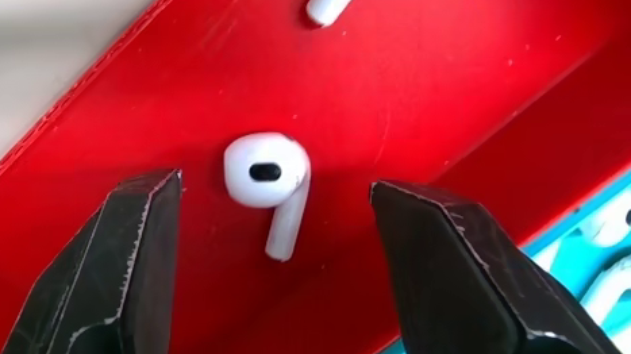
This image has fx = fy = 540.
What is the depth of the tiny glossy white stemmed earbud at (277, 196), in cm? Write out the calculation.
Real size ≈ 1.5 cm
Endpoints: (231, 196), (306, 196)
Apparent size = 306 - 231 = 75 px
Depth = focal length × real size / apparent size = 540 × 1.5 / 75 = 10.8 cm
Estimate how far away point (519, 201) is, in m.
0.095
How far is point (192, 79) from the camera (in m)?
0.103
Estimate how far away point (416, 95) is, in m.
0.109
